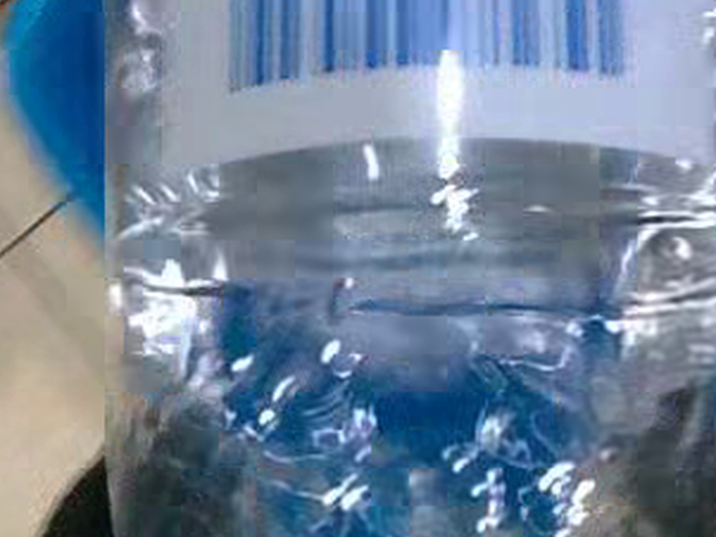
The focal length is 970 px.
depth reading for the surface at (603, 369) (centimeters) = 6.3
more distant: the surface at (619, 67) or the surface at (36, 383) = surface at (36, 383)
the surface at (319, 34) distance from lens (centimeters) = 6.4
